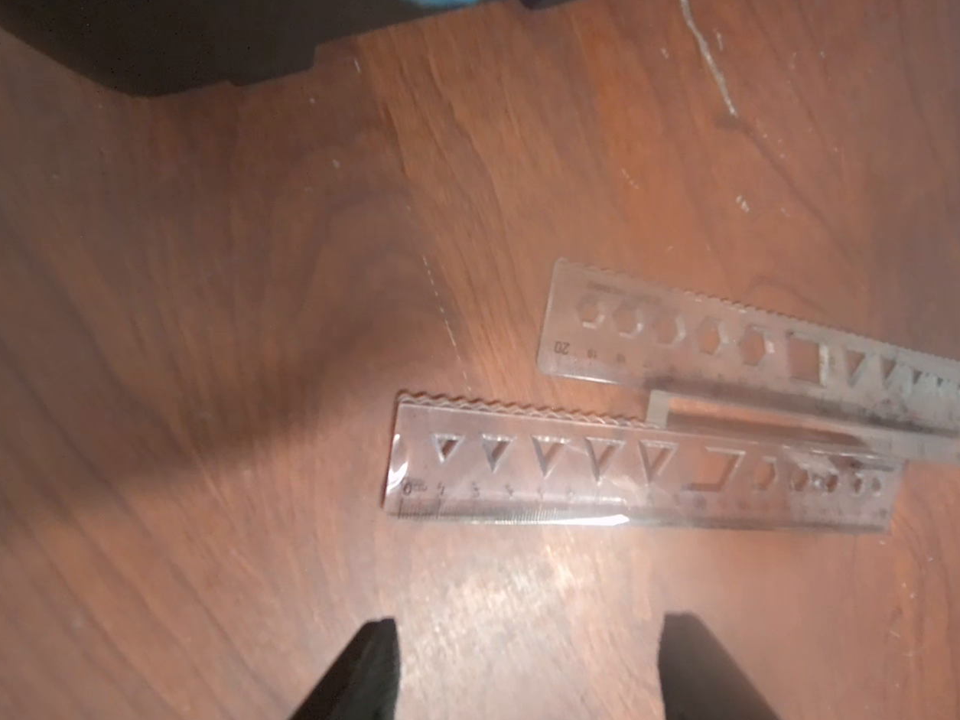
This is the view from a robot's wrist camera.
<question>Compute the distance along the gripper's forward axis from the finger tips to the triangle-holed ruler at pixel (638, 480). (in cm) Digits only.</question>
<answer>6.8</answer>
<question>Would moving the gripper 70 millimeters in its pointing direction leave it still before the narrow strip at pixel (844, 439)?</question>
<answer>yep</answer>
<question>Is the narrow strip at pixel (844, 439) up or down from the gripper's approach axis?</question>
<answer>down</answer>
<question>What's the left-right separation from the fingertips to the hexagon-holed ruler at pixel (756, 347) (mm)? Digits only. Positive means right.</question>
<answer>+77</answer>
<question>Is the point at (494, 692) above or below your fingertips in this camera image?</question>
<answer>below</answer>
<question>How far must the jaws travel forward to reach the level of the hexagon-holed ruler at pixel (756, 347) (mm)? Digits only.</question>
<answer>97</answer>
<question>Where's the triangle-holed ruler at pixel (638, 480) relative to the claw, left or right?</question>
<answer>right</answer>
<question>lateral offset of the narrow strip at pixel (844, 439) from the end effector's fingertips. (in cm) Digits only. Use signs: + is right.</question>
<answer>+12.2</answer>
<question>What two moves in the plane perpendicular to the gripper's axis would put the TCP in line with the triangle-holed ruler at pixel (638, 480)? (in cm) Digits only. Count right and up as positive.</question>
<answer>(+3.3, -2.7)</answer>
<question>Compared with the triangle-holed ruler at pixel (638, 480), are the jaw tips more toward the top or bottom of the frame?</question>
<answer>bottom</answer>
